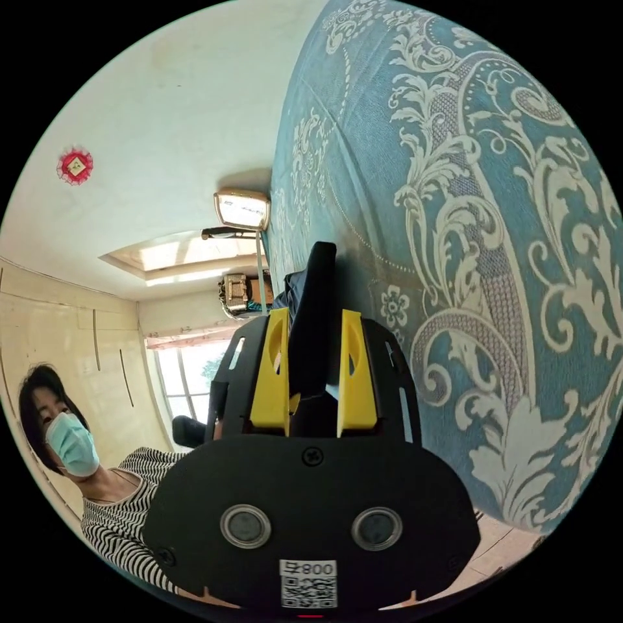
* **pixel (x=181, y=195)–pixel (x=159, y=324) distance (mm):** 4174
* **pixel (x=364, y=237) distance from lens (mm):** 253
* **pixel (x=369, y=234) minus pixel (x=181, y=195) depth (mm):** -774
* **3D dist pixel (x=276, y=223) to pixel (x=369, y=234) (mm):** 1133
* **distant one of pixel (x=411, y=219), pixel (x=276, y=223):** pixel (x=276, y=223)
